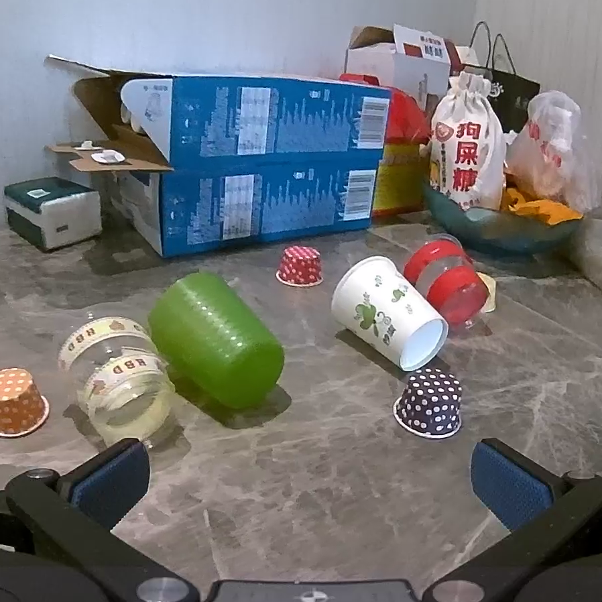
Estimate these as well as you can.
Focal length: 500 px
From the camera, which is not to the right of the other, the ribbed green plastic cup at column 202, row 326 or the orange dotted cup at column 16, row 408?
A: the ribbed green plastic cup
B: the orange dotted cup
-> B: the orange dotted cup
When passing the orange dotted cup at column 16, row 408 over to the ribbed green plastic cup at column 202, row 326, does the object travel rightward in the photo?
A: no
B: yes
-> B: yes
